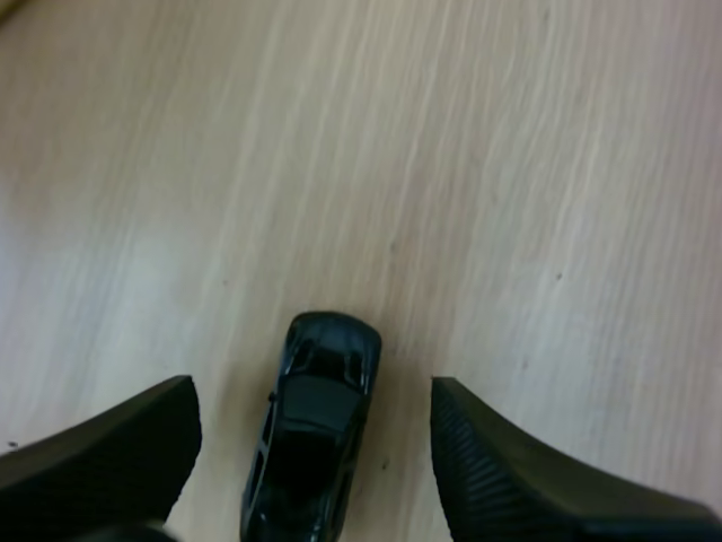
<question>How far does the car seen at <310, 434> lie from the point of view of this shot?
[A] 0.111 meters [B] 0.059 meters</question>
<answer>A</answer>
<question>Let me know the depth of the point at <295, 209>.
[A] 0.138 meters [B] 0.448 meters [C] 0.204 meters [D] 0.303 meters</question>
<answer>A</answer>
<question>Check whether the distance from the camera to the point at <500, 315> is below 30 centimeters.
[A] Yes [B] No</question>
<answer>A</answer>
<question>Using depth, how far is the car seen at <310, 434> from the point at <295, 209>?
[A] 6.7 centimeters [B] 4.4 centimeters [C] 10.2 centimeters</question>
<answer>A</answer>
